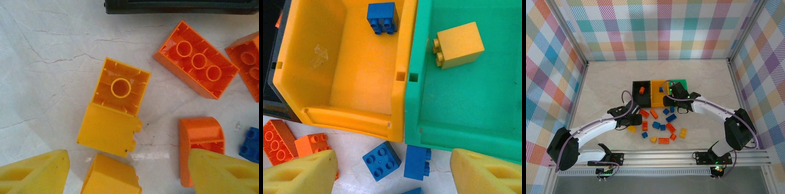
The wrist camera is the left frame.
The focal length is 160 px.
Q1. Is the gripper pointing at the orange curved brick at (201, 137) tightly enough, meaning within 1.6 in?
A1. no

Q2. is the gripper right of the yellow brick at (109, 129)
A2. yes

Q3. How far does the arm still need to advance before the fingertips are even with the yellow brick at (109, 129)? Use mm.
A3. 23 mm

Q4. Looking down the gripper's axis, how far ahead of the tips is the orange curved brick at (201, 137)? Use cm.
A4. 3.6 cm

